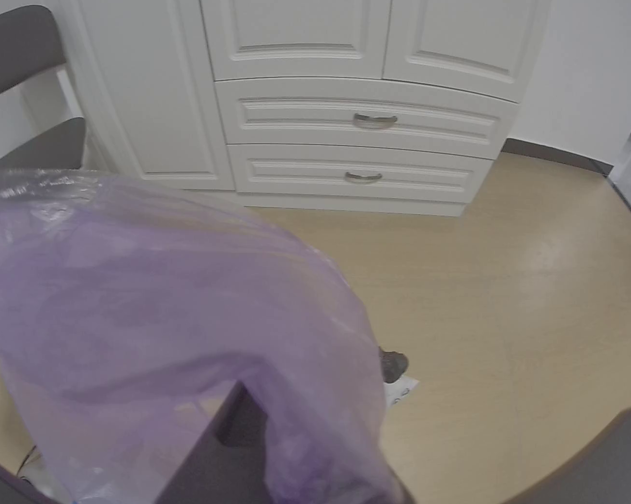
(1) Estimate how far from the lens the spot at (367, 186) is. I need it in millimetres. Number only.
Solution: 758
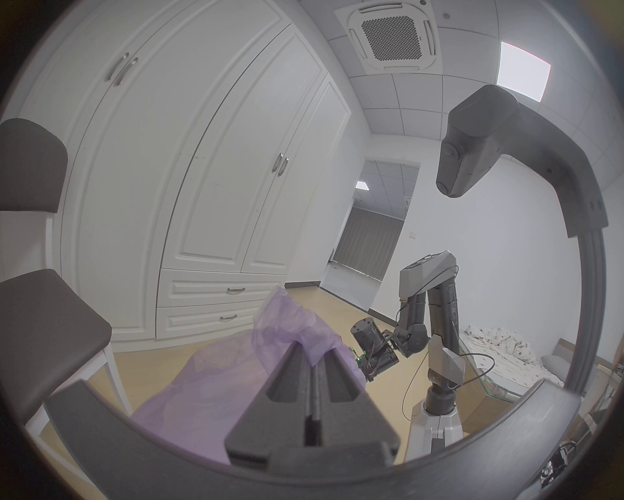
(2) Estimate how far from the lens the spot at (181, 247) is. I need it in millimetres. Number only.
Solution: 571
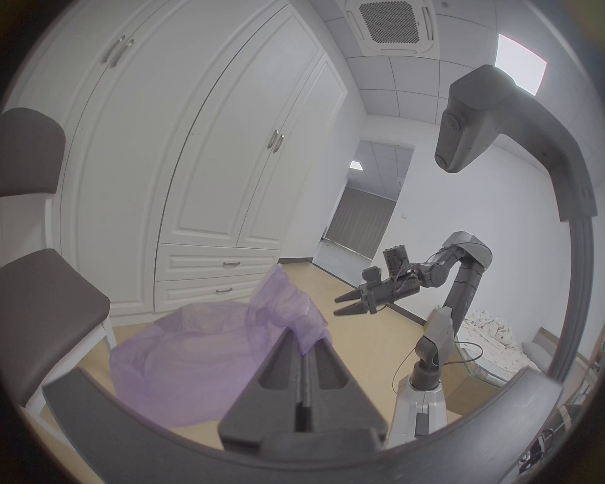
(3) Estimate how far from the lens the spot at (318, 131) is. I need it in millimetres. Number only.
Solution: 952
